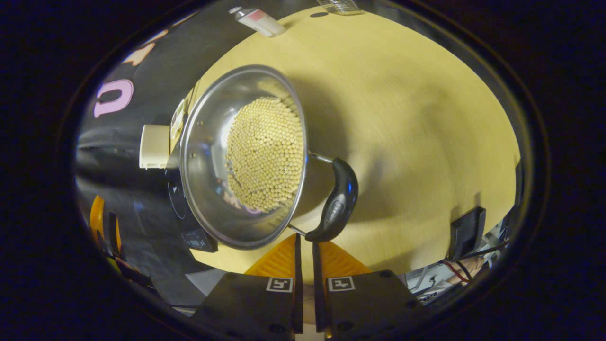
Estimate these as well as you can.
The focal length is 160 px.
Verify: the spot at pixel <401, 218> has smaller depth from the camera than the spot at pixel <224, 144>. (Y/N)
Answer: Y.
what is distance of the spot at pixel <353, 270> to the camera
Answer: Close to 74 mm.
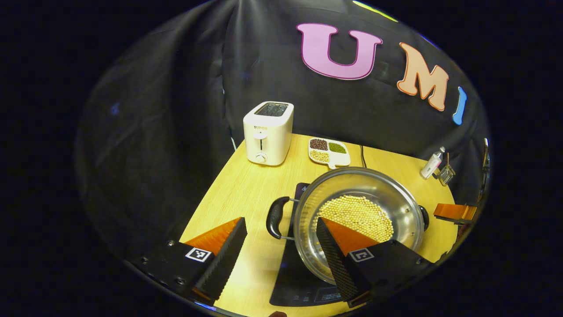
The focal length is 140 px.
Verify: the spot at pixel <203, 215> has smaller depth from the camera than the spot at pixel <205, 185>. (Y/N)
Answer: Y.
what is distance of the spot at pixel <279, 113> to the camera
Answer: Close to 396 mm.
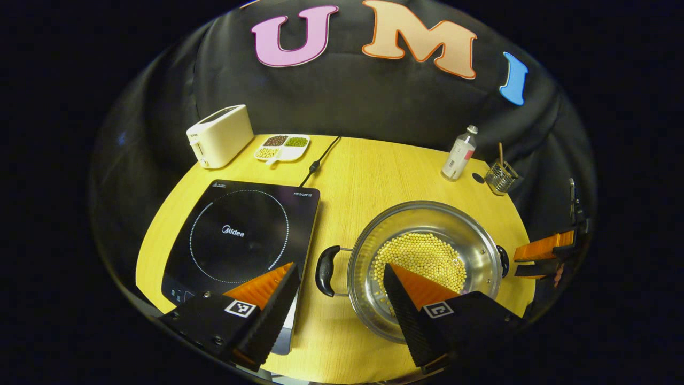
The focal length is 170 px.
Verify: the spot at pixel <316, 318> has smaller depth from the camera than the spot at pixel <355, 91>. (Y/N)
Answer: Y.
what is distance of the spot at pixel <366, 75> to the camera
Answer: Close to 362 mm.
